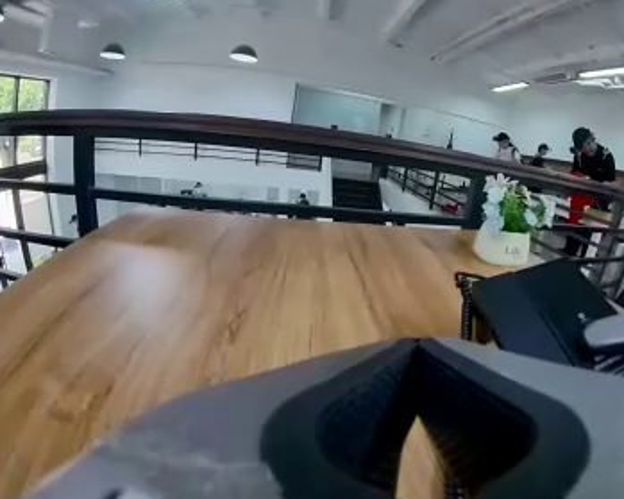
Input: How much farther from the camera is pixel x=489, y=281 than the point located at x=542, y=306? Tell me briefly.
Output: Roughly 0.038m farther from the camera.
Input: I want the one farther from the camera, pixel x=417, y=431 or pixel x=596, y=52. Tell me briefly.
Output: The farther one is pixel x=596, y=52.
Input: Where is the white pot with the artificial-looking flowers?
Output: The white flower pot is on the wooden table, next to the railing.
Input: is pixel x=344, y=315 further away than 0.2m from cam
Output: yes
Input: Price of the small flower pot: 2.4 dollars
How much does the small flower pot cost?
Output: The small flower pot costs 2.4 dollars.
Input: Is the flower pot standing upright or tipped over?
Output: Standing upright
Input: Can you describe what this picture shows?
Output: A wide-angle view over a wooden table beside a dark railing, with a potted plant, some black items and part of a gripper in front, and people in a large white room beyond.
